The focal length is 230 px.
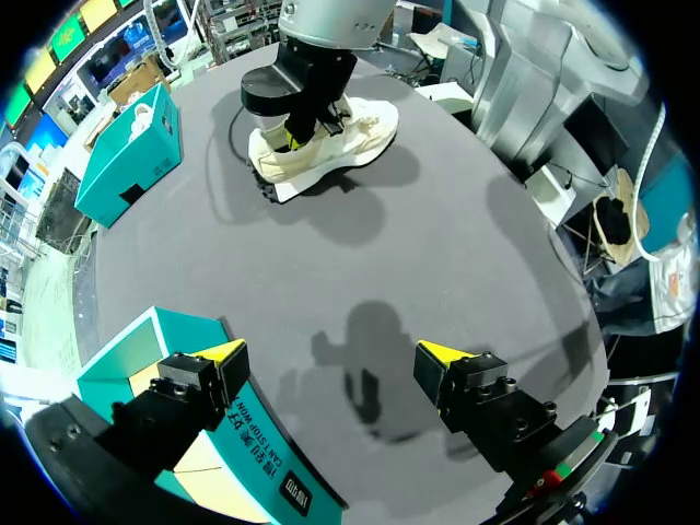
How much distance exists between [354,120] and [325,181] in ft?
0.37

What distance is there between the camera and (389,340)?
0.958 feet

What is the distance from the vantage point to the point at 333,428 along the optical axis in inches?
10.09

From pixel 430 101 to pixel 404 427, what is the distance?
0.67 m

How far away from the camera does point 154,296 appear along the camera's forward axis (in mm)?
321

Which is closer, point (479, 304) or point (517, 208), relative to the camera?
point (479, 304)

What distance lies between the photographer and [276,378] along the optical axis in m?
0.28

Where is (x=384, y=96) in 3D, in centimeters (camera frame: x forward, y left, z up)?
(44.9, -10.2, 39.9)

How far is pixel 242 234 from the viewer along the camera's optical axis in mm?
349

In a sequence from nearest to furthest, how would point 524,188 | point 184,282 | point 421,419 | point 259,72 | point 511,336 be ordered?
1. point 259,72
2. point 421,419
3. point 511,336
4. point 184,282
5. point 524,188

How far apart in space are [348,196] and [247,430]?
1.180 ft

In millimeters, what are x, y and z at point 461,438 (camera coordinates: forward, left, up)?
(236, -178, -264)

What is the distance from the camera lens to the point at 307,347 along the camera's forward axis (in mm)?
293

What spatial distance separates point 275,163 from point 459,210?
30.1 cm

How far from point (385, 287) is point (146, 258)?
1.516ft

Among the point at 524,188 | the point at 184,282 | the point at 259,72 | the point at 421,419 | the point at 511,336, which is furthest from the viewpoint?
the point at 524,188

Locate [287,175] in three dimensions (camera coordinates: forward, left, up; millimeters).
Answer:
(327, 83, 131)

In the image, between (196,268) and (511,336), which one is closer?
(511,336)

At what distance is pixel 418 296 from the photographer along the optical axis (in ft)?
1.01

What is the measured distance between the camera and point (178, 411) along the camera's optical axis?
1.68 inches

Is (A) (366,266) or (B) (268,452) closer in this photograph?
(B) (268,452)

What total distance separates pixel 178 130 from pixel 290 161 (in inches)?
19.66

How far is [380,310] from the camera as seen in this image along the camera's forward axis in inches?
12.01
